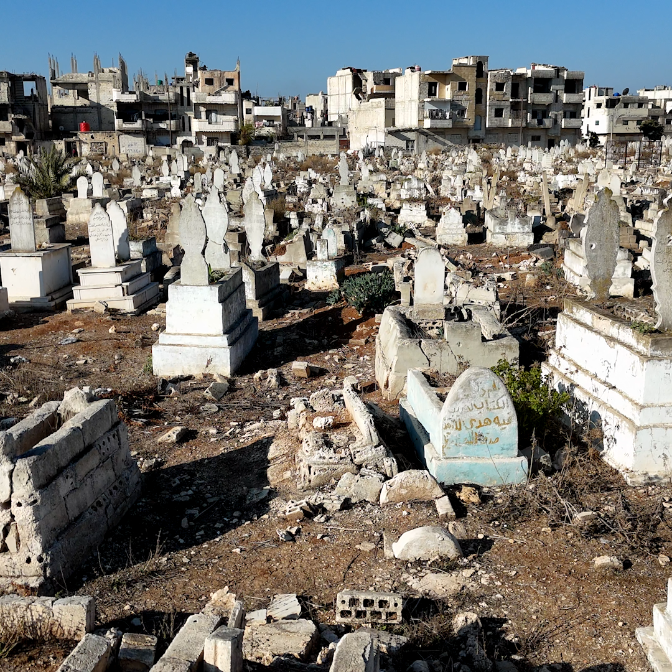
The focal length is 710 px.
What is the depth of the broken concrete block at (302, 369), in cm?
898.4
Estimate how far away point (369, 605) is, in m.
4.008
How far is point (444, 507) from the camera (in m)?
5.062
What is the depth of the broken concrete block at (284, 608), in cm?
409.0
